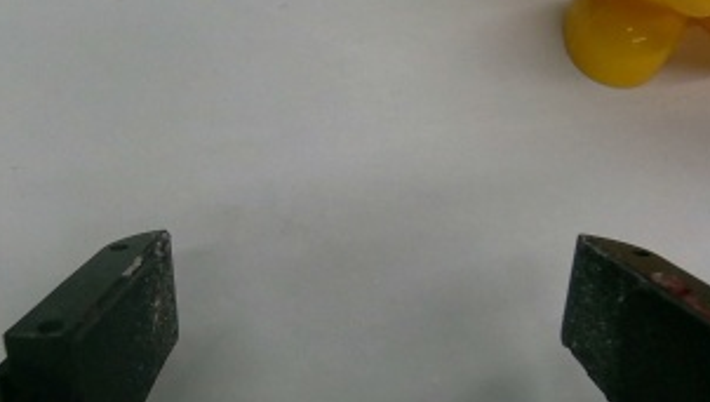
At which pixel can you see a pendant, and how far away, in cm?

I can't tell, because I don't see any pendant.

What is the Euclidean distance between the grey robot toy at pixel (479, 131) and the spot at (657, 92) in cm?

I'd need a view that shows the grey robot toy, and this one doesn't.

I need to know which of the yellow toy and the spot at (12, 374) is farther from the camera.

The yellow toy.

